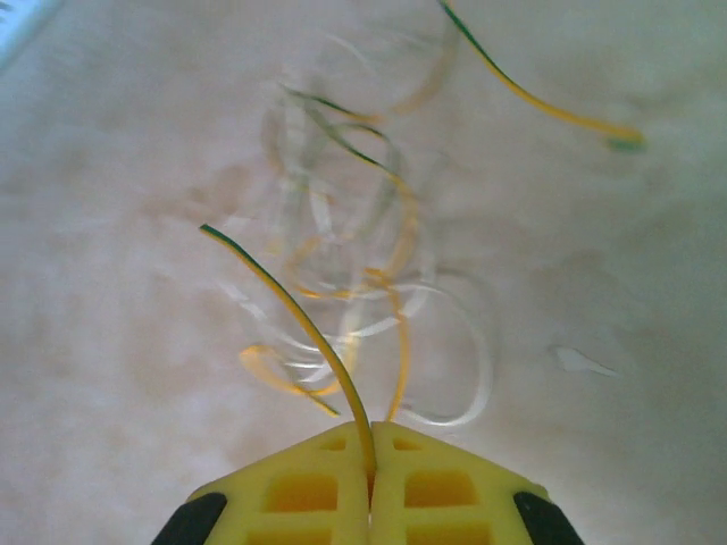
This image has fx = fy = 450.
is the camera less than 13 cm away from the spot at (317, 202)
no
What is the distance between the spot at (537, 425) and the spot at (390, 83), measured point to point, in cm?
Approximately 12.5 cm.
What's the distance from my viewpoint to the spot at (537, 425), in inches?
Maybe 5.0 in.
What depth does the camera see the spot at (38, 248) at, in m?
0.294 m or so.
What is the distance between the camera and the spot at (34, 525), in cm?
That's 26.6 cm.
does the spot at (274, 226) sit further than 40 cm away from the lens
no
